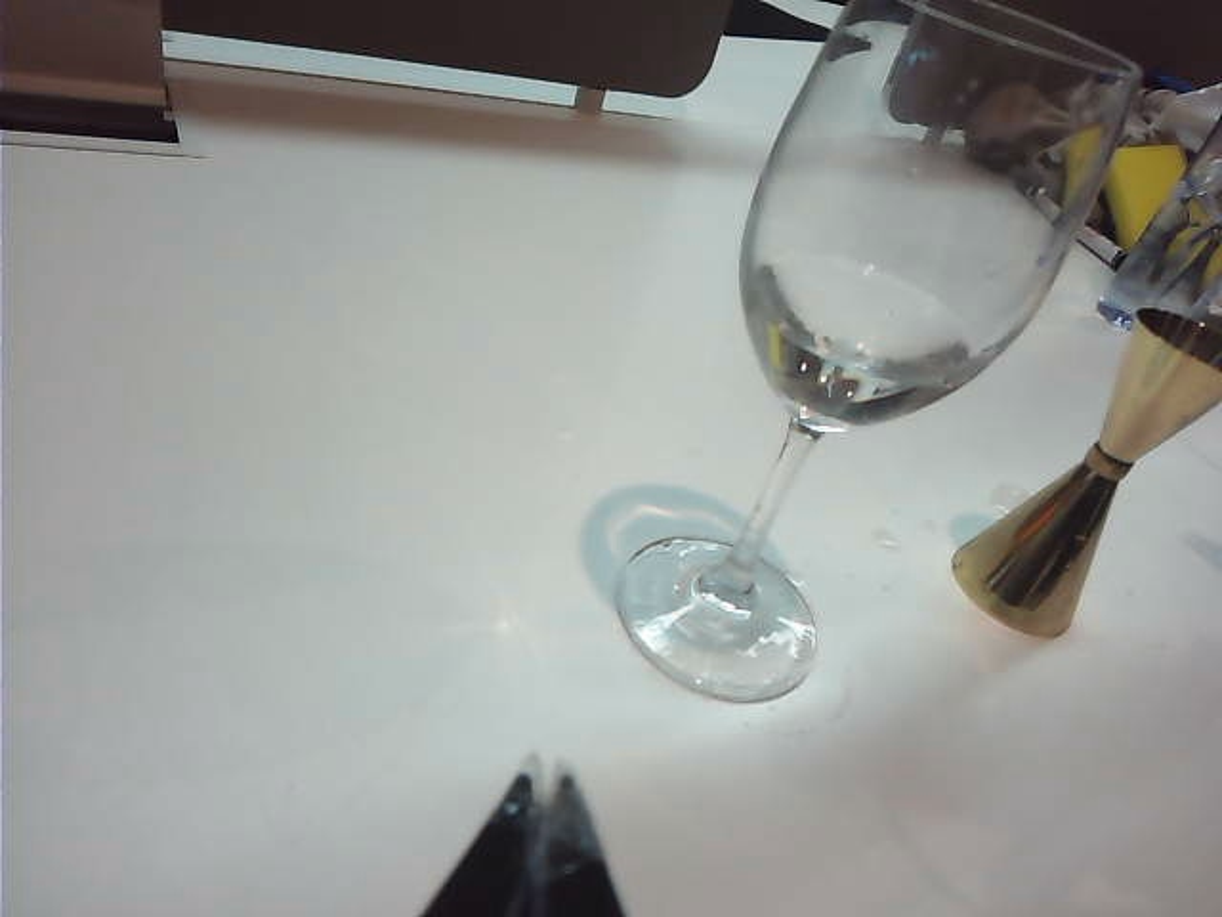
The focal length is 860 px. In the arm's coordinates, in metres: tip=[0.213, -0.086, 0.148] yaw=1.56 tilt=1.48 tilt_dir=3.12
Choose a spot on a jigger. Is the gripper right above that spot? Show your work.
Jigger: at (1024, 568)
Going straight down, the gripper lands: below the picture
Error right in the picture ≈ 0.189 m
Error up in the picture ≈ 0.206 m
Picture right, in the arm's axes = (cos(yaw), sin(yaw)) = (cos(1.56), sin(1.56)) = (0.011, 1.000)
Picture up, in the arm's axes = (-sin(yaw), cos(yaw)) = (-1.000, 0.011)
Move = error right × picture right + error up × picture up = 0.189 × (0.011, 1.000) + 0.206 × (-1.000, 0.011) = (-0.204, 0.191) m
Goal = tip + move = (0.213, -0.086) + (-0.204, 0.191) = (0.009, 0.105) m
Distance to move = √((-0.204)² + 0.191²) = 0.279 m
Lined up (within 0.02 m)? 0.279 ≥ 0.02, so no
